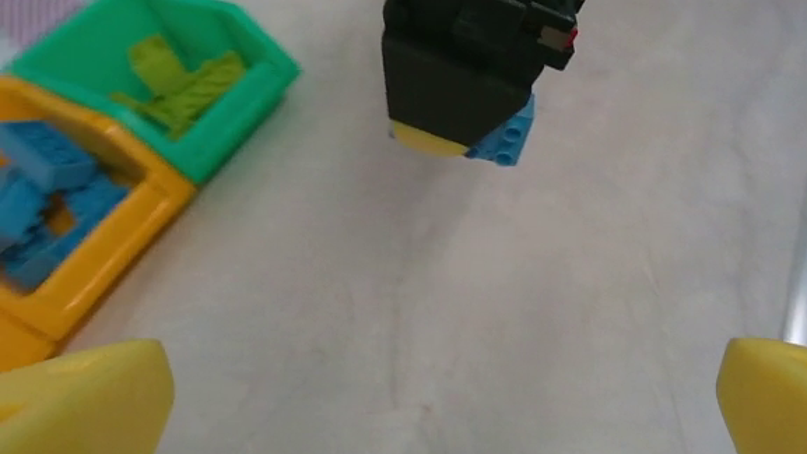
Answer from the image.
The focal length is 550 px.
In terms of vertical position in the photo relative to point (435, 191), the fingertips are further down.
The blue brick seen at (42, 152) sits 0.399 m from the gripper's fingertips.
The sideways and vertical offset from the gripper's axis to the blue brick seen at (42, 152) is 0.276 m left and 0.088 m down.
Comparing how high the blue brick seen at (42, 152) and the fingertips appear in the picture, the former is higher.
